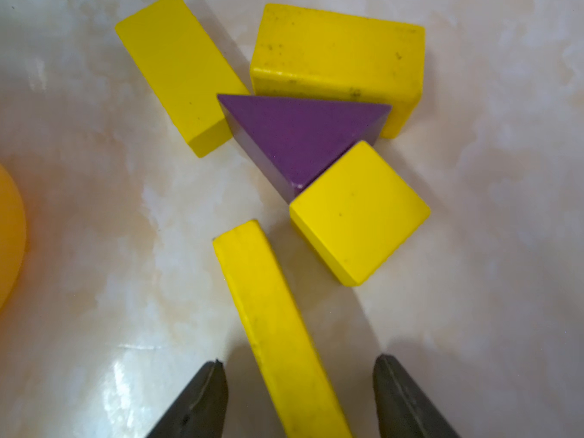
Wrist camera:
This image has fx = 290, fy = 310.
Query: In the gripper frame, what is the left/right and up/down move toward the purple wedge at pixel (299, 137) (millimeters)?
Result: left 1 mm and up 67 mm
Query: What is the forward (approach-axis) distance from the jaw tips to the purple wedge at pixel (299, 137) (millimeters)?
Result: 28 mm
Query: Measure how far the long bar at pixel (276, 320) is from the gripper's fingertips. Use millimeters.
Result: 30 mm
